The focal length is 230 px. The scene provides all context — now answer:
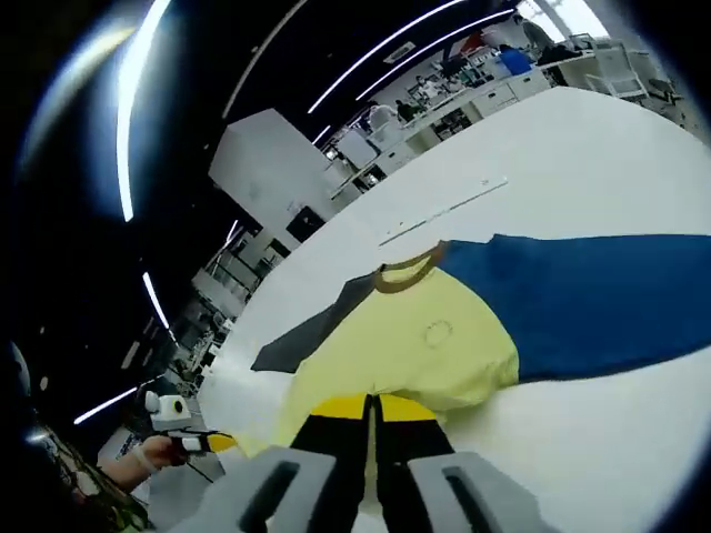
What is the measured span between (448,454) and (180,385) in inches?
261.29

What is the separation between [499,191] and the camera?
311 mm

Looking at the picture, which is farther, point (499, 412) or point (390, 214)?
point (390, 214)

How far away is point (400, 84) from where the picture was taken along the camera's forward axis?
12.964 feet

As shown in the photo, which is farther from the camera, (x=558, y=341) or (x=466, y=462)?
(x=558, y=341)

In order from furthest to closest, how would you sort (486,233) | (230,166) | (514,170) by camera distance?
(230,166)
(514,170)
(486,233)

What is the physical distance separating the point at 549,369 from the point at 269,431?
15.61 inches

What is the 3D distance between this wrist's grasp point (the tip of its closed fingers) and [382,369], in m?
0.12

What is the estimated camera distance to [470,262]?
256 mm

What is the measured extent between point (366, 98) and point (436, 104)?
1898 millimetres

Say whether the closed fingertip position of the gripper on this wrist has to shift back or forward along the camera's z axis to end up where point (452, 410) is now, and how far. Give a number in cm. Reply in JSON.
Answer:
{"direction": "forward", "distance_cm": 3.0}

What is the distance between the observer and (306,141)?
2944 mm

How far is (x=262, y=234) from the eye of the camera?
3.36 metres

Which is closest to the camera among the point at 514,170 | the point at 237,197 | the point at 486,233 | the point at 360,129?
the point at 486,233

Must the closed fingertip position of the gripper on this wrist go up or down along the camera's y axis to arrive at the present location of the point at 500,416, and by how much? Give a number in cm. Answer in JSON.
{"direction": "down", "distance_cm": 4.0}

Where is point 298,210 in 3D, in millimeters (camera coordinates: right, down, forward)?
(-867, -914, 2725)

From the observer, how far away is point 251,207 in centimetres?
290.9

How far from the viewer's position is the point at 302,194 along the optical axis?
268.7 centimetres

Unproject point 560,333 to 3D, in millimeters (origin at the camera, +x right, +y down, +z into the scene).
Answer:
(144, 37, 129)

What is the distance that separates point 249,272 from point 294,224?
134.23 inches

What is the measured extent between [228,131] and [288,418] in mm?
3309

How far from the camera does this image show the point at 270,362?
1.653 feet

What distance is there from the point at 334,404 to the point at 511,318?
0.16 m

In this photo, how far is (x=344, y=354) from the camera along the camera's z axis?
0.31 m

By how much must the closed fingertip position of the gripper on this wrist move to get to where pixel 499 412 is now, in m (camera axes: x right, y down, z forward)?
(0.084, 0.038, 0.004)

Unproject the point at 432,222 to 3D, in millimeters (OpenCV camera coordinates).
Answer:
(117, -111, 402)

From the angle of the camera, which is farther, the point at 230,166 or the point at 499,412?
the point at 230,166
